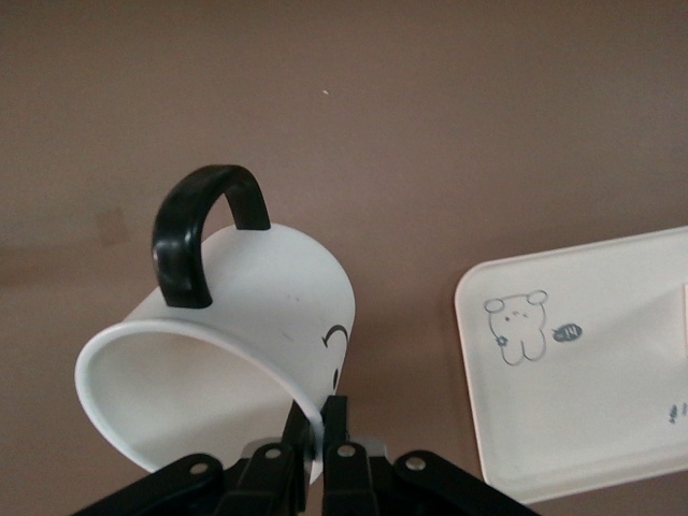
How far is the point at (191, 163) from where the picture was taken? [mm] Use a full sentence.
The depth of the point at (191, 163) is 354 millimeters.

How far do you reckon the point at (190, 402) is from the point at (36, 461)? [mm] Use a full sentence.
The estimated distance from the point at (36, 461) to the point at (190, 402) is 280 millimeters.

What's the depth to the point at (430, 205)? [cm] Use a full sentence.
The point at (430, 205) has a depth from the camera of 37.0 centimeters.

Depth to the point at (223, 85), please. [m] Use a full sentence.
The camera sees the point at (223, 85) at a depth of 0.355 meters.

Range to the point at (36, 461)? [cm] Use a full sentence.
The estimated depth of the point at (36, 461) from the camera is 34.6 centimeters.

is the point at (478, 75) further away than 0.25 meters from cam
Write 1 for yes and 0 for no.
1

